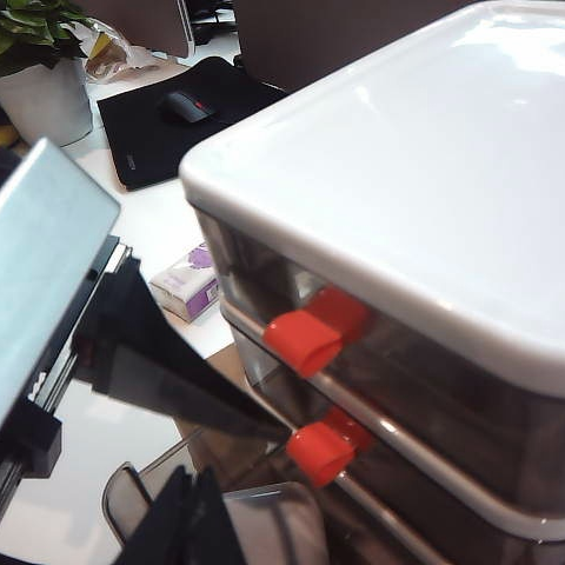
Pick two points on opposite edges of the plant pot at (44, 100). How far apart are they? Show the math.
True size ~ 12.9 cm
Edge pixels: (8, 113), (87, 97)
Size in pixels = sqrt((87 - 8)**2 + (113 - 97)**2) = 81 px
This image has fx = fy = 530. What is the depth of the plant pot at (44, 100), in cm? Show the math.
Distance from the camera = focal length * true size / size in pixels = 530 * 12.9 / 81 = 84.4 cm
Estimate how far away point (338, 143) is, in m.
0.157
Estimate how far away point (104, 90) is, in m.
1.113
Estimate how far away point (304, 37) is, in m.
0.772
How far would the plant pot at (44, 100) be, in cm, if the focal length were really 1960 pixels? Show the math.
Distance from the camera = focal length * true size / size in pixels = 1960 * 12.9 / 81 = 312.1 cm
